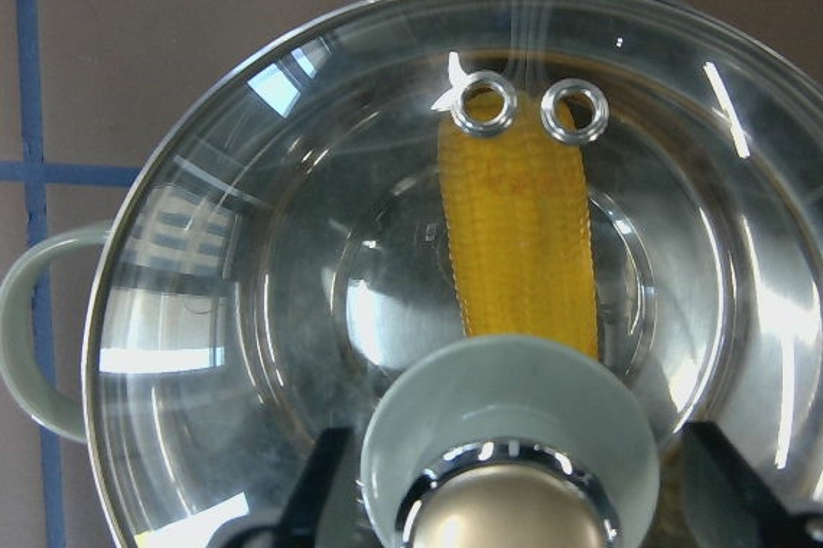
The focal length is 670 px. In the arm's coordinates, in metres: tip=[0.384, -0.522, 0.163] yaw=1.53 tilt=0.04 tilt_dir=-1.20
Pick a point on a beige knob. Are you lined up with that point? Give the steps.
Beige knob: at (507, 508)
Where the gripper would land: (516, 449)
Gap right in the image ≈ -0.003 m
Gap up in the image ≈ 0.004 m
Image right, in the arm's axes = (cos(yaw), sin(yaw)) = (cos(1.53), sin(1.53)) = (0.041, 0.999)
Image up, in the arm's axes = (-sin(yaw), cos(yaw)) = (-0.999, 0.041)
Move = gap right × image right + gap up × image up = -0.003 × (0.041, 0.999) + 0.004 × (-0.999, 0.041) = (-0.004, -0.003) m
Target = tip + move = (0.384, -0.522) + (-0.004, -0.003) = (0.380, -0.525) m
Distance to move = √((-0.004)² + (-0.003)²) = 0.005 m
Lined up (within 0.02 m)? 0.005 < 0.02, so yes
